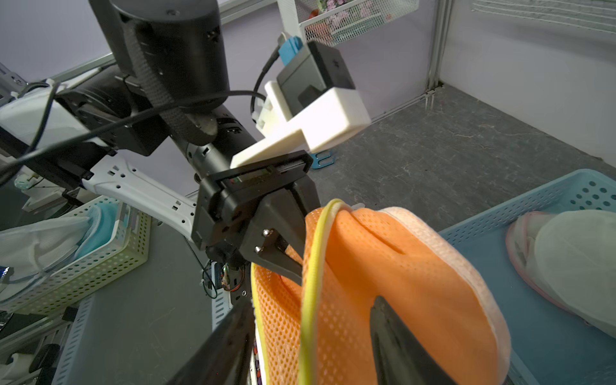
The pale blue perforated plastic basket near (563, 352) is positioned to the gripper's right.
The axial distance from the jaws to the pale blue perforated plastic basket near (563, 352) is 111 mm.
